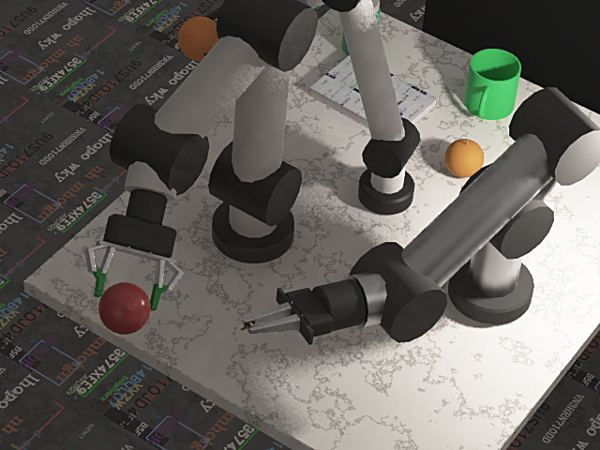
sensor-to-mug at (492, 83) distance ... 3.16m
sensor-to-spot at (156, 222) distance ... 2.71m
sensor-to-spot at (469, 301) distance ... 2.87m
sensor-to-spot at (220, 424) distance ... 3.79m
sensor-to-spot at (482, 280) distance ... 2.86m
